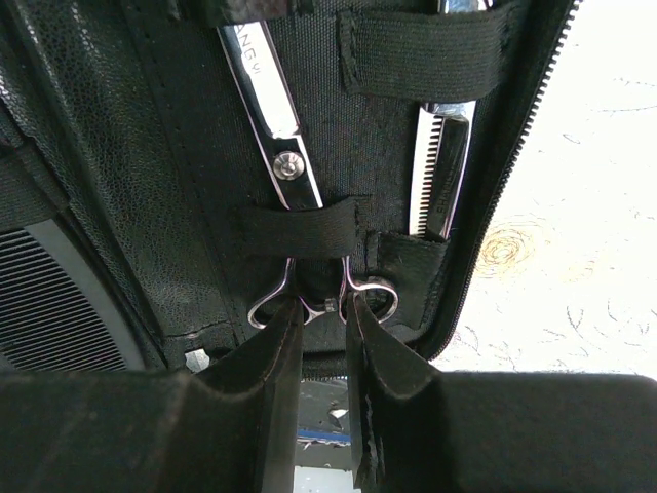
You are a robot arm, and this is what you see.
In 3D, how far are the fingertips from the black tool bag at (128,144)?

8.4 centimetres

